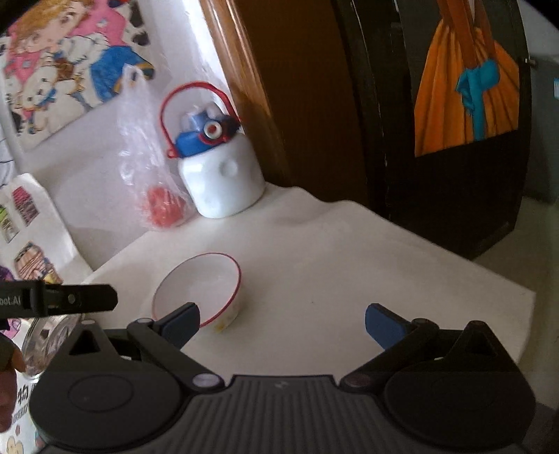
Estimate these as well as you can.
**Question:** I want to know how far the spot at (472,99) is from the spot at (97,141). In cm, please. Just the number.
**Answer:** 81.8

**Question:** What's the distance to the spot at (295,31) from the camera position? In cm, please. Just the number.
**Answer:** 29.7

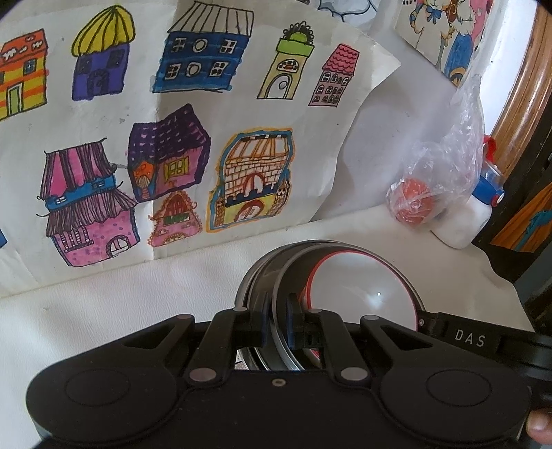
**Question:** I want to know how far the spot at (221,124) is from the spot at (174,227). In cm, please. Just the number.
**Answer:** 9.4

**Question:** What's the distance to the spot at (174,227) from the camera position? In cm, please. Just the number.
**Answer:** 20.7

